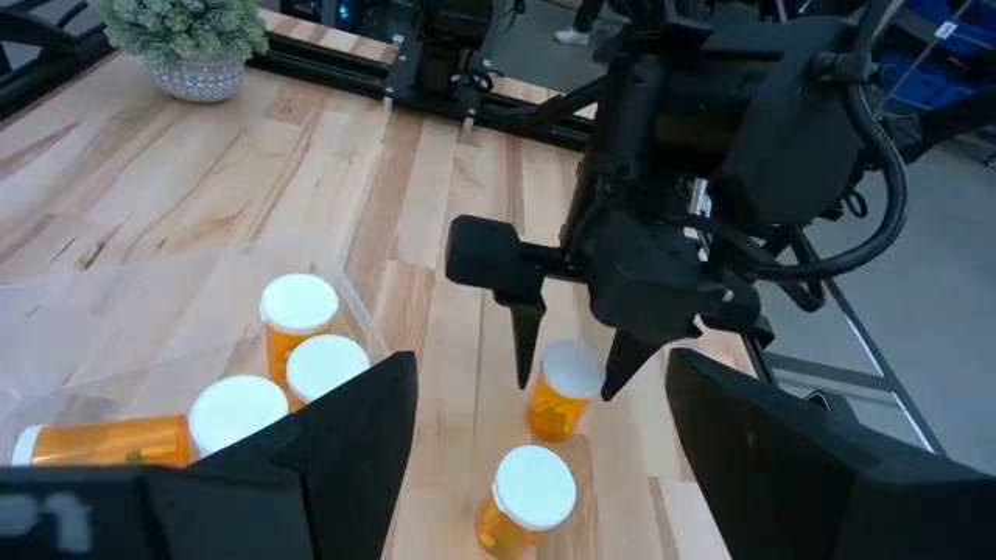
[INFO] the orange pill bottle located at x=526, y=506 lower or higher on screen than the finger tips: lower
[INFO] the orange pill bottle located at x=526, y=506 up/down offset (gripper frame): 14.4 cm down
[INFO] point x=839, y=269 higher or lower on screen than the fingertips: higher
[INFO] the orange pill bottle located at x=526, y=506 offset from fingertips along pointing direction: 11.2 cm
